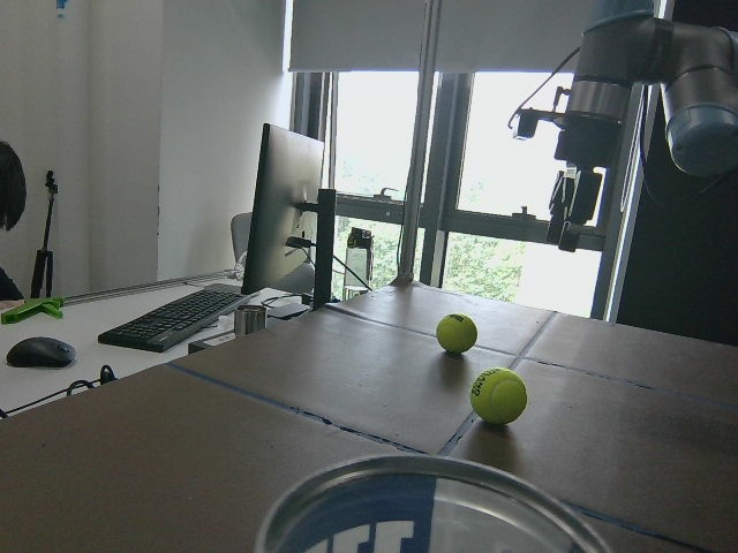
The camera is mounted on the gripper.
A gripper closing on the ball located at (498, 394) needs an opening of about 63 millimeters.
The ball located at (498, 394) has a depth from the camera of 626 millimeters.
